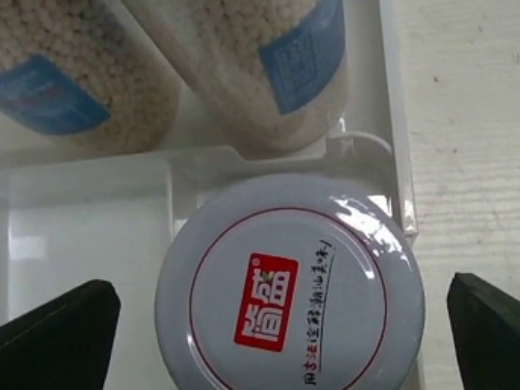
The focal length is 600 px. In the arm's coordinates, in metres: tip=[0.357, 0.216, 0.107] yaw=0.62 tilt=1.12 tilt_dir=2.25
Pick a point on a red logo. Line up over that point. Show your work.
Red logo: pixel (266, 302)
Going straight down, the gripper lands at: (281, 290)
Gap right in the picture ≈ -0.002 m
Gap up in the picture ≈ -0.004 m
Picture right, in the arm's axes = (cos(yaw), sin(yaw)) = (cos(0.62), sin(0.62)) = (0.814, 0.581)
Picture up, in the arm's axes = (-sin(yaw), cos(yaw)) = (-0.581, 0.814)
Move = gap right × picture right + gap up × picture up = -0.002 × (0.814, 0.581) + (-0.004) × (-0.581, 0.814) = (0.001, -0.004) m
Goal = tip + move = (0.357, 0.216) + (0.001, -0.004) = (0.358, 0.212) m
Distance to move = √(0.001² + (-0.004)²) = 0.004 m
Lined up already (within 0.02 m)? 0.004 < 0.02, so yes
